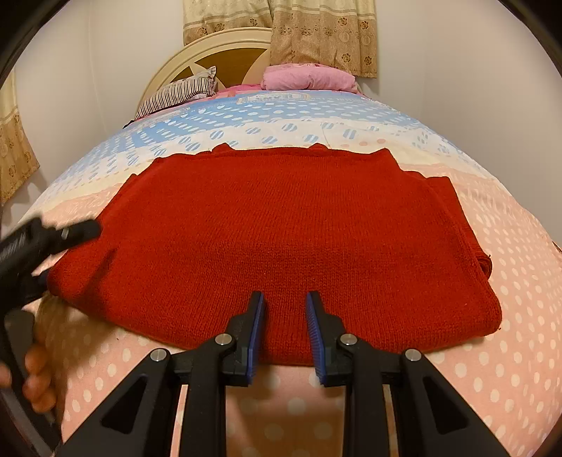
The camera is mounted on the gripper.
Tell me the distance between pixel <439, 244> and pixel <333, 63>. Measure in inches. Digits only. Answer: 65.0
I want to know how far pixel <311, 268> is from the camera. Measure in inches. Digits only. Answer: 5.0
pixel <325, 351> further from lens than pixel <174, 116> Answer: no
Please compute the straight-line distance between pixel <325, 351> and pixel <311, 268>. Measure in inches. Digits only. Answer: 2.4
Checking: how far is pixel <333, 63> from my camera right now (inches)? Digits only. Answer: 47.5
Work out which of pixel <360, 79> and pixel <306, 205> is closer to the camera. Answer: pixel <306, 205>
